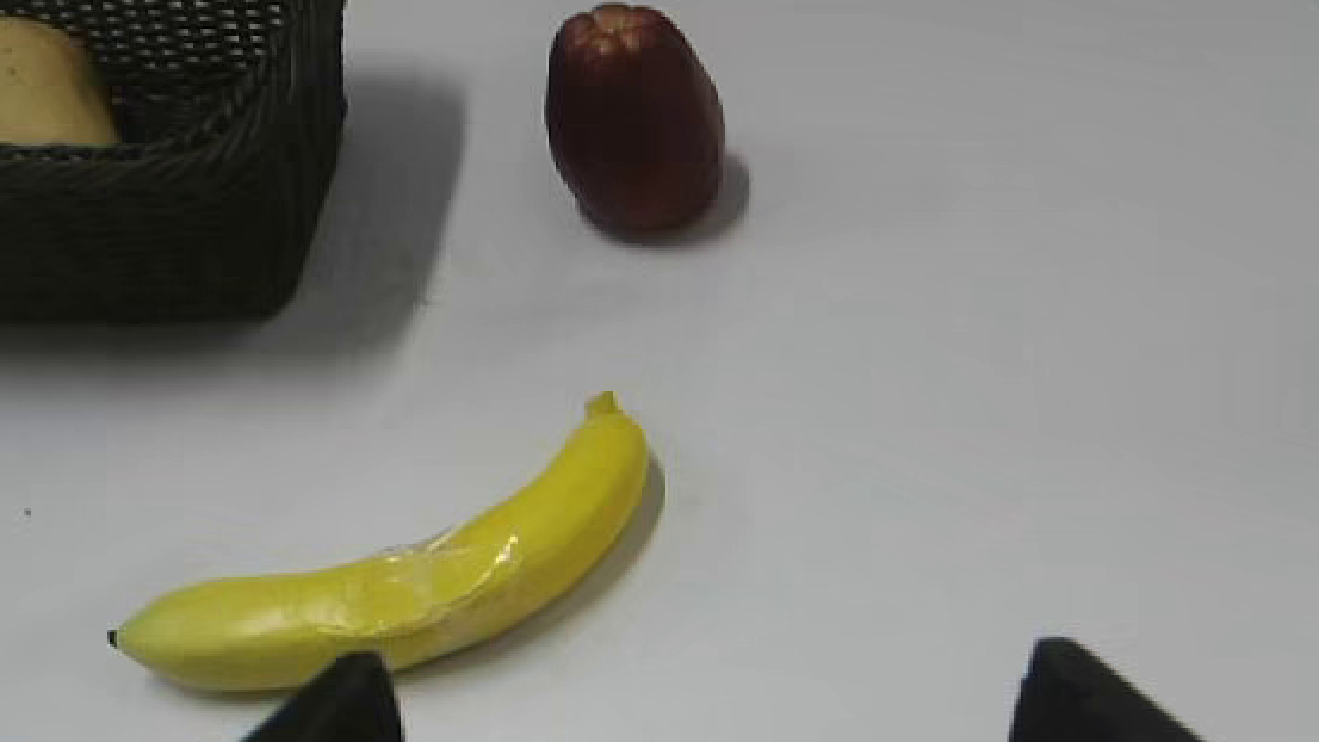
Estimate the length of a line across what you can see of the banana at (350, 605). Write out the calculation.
Physical size ≈ 16.1 cm
Endpoints: (180, 683), (646, 470)
Size in the image = sqrt((646 - 180)^2 + (683 - 470)^2) = 512 px
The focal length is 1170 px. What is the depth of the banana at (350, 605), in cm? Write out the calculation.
Depth = focal length * physical size / size in the image = 1170 * 16.1 / 512 = 36.8 cm
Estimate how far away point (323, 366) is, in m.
0.460
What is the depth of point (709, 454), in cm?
42.4
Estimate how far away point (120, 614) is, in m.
0.399
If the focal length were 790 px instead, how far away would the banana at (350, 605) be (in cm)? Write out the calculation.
Depth = focal length * physical size / size in the image = 790 * 16.1 / 512 = 24.8 cm
